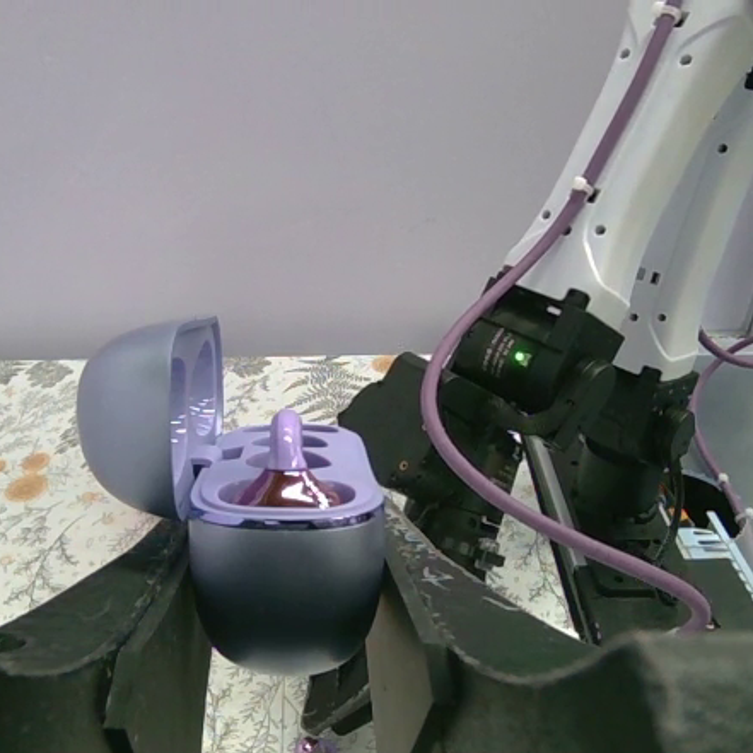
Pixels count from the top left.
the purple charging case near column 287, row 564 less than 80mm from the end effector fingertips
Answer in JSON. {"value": true}
